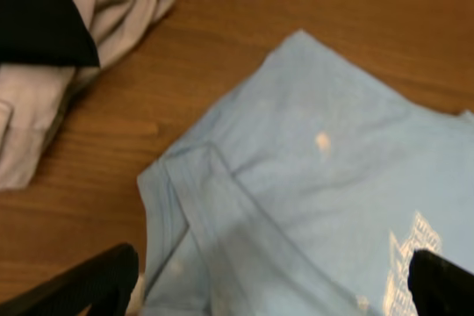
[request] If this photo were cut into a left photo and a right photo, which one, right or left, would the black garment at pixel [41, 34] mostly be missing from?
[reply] Right
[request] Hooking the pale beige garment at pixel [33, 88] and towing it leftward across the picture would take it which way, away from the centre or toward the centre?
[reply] Away from the centre
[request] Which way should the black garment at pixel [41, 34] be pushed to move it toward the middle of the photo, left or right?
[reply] Right
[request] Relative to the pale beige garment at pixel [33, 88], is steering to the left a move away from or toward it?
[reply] Toward
